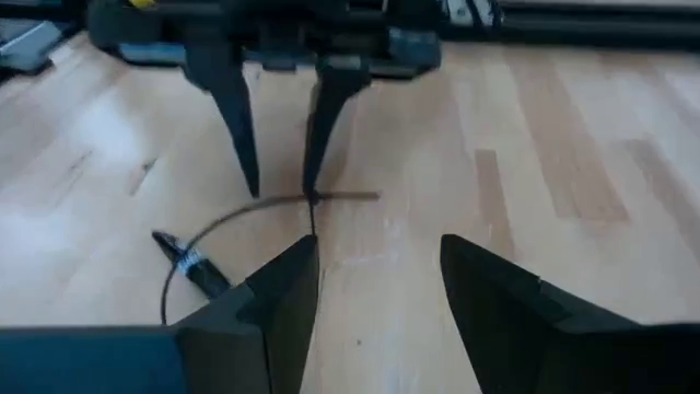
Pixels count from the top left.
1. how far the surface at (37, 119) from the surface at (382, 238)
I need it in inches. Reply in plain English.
I'd say 11.3 inches.
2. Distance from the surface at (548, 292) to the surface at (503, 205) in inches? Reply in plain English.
It comes to 6.1 inches.
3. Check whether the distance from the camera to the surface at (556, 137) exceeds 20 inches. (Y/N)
N
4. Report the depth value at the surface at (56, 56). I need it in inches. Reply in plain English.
13.6 inches from the camera.
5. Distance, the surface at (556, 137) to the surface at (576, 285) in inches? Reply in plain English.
~4.8 inches
